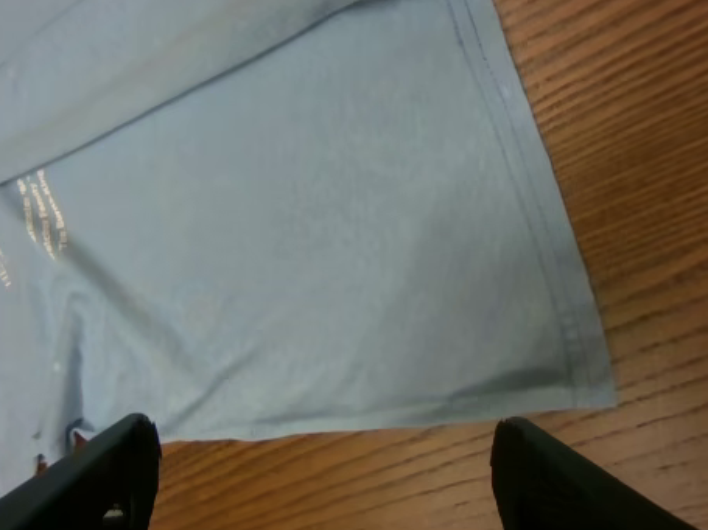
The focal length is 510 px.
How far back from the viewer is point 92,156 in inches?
10.40

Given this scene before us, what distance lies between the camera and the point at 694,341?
8.11 inches

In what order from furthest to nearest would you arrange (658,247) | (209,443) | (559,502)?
(209,443) → (658,247) → (559,502)

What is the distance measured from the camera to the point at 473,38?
0.202 metres

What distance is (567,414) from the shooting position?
22.6cm

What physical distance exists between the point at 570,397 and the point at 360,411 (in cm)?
9.6

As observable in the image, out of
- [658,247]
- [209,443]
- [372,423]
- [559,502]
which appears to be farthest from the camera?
[209,443]

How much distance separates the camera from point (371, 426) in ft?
0.827

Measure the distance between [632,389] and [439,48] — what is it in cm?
16.2

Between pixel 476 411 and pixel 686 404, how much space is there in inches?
3.25

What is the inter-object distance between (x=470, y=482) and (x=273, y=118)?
19.7 cm

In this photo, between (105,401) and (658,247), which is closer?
(658,247)

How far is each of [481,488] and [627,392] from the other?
8.1cm

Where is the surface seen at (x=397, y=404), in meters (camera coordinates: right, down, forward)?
(0.021, 0.068, 0.246)

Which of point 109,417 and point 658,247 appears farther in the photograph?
point 109,417

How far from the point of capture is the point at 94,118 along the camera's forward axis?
258mm

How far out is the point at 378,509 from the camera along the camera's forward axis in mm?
264

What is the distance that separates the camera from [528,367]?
22.3 centimetres

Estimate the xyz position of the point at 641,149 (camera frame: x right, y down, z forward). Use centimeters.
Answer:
(10.8, -4.4, 19.6)

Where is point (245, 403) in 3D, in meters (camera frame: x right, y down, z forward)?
(-0.059, 0.075, 0.270)

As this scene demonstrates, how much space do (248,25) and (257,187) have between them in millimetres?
73

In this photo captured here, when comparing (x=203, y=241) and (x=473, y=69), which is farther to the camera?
(x=203, y=241)

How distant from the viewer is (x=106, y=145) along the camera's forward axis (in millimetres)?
260
